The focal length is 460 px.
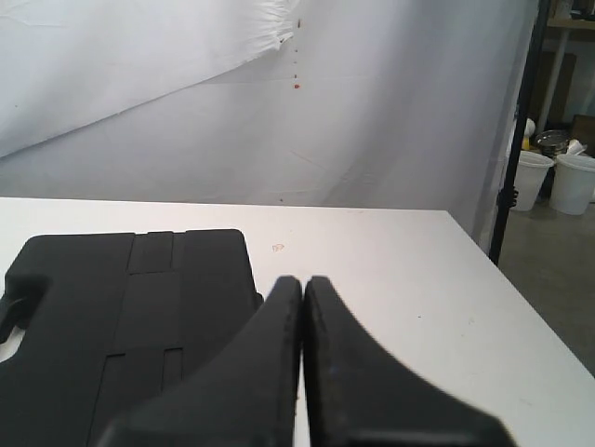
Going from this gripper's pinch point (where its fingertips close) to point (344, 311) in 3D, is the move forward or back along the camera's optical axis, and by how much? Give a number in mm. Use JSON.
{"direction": "back", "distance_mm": 23}

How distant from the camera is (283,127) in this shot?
0.985 meters

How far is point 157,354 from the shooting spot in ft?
1.077

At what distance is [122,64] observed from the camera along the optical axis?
902 millimetres

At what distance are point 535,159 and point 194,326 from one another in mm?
2905

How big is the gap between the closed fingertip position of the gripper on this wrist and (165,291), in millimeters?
303

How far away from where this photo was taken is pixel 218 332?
1.156 feet

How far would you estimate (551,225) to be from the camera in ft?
8.410

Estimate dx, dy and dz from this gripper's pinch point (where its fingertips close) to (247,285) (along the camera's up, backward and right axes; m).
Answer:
(-0.039, -0.293, -0.046)

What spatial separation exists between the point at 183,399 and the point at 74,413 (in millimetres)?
269

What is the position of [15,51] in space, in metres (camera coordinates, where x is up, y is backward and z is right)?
(0.289, -0.871, -0.530)

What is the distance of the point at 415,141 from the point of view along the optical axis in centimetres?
102.6

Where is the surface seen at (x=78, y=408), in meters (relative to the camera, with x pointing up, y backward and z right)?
(-0.125, -0.284, -0.134)

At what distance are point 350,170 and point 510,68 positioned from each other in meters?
0.397

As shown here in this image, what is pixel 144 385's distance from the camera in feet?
0.990

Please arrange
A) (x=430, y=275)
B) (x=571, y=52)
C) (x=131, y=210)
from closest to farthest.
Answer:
(x=430, y=275) → (x=131, y=210) → (x=571, y=52)

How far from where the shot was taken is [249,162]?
100.8cm

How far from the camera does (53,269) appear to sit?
0.417 m

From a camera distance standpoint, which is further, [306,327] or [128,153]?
[128,153]

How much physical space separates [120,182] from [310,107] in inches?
17.32

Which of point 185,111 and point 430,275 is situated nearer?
point 430,275

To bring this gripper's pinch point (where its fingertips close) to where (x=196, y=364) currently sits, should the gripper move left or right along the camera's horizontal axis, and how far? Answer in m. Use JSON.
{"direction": "left", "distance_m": 0.071}

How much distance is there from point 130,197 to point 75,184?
4.48 inches

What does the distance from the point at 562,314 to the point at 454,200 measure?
1040 millimetres

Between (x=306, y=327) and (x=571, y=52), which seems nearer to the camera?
(x=306, y=327)

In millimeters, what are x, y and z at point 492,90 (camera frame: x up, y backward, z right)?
(246, -996, 422)

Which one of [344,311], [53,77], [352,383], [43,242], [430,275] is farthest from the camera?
[53,77]
